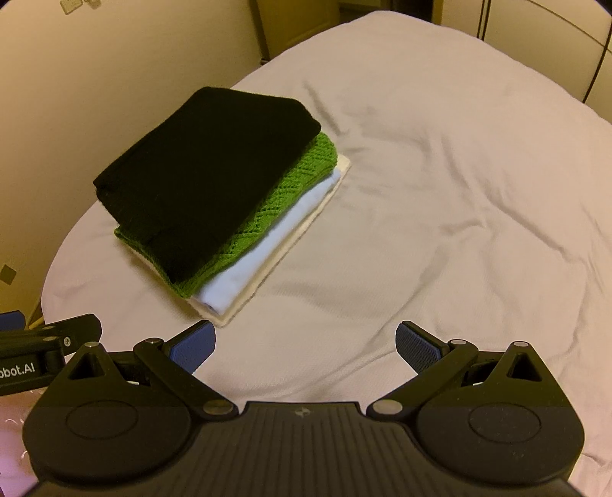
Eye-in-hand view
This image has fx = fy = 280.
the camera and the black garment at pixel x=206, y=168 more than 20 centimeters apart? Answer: Yes.
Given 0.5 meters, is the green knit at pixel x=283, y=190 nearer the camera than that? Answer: Yes.
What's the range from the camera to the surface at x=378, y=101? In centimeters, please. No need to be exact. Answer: Approximately 47 centimeters.
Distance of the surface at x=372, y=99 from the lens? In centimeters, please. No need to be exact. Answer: Approximately 47 centimeters.
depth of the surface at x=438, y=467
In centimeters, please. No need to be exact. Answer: Approximately 4 centimeters.
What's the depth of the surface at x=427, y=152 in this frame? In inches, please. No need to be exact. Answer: Approximately 16 inches.
